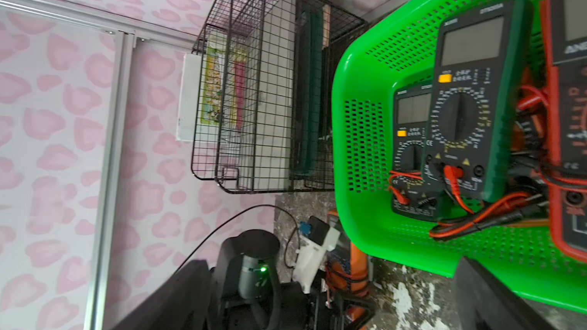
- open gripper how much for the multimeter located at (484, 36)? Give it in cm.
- Looks like 7.5 centimeters.
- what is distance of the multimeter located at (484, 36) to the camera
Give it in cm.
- Close to 23.8 centimeters.
